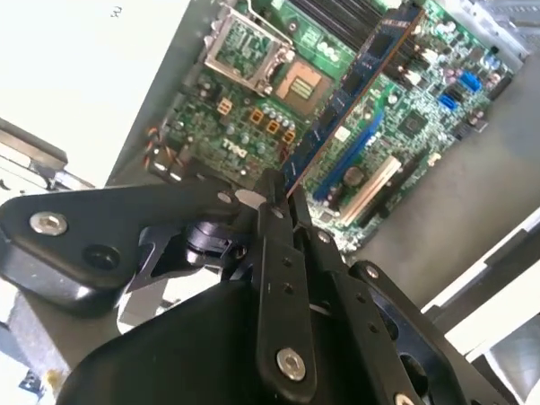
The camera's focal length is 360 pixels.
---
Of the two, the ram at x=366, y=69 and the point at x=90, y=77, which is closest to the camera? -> ram at x=366, y=69
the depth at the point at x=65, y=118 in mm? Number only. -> 197
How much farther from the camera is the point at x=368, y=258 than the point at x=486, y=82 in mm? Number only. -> 69
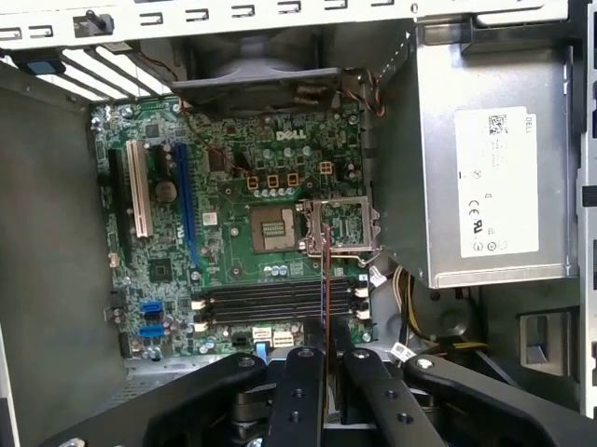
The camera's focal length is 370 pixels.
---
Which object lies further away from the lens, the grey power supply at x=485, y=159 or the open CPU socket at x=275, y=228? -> open CPU socket
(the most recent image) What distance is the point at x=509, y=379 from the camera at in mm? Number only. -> 270
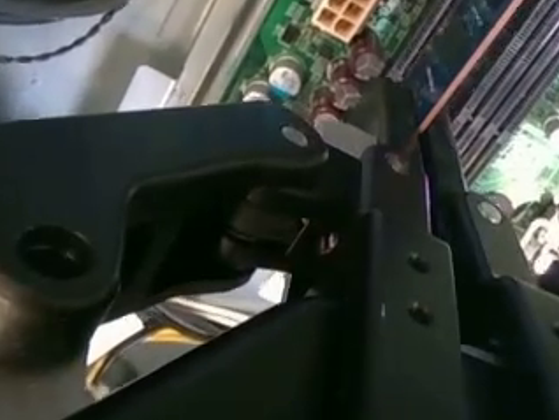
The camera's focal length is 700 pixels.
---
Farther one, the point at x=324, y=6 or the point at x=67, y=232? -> point at x=324, y=6
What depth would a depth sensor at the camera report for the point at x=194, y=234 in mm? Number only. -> 104
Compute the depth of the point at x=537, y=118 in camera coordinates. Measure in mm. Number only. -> 173
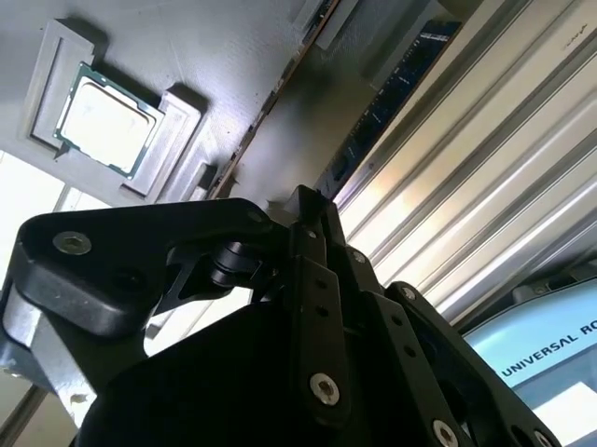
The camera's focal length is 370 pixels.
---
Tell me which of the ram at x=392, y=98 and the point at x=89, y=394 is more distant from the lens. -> ram at x=392, y=98
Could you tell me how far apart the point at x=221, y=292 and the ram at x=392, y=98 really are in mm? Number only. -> 94
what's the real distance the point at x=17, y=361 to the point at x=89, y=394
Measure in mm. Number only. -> 27
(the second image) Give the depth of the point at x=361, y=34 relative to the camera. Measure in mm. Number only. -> 197
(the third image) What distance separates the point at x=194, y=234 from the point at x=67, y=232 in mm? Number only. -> 31
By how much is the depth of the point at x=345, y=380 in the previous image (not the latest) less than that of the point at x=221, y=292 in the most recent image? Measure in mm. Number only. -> 37
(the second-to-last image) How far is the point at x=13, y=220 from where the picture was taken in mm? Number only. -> 73
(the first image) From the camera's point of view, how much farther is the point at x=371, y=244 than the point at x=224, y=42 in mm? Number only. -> 90
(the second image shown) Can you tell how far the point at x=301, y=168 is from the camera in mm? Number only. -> 337
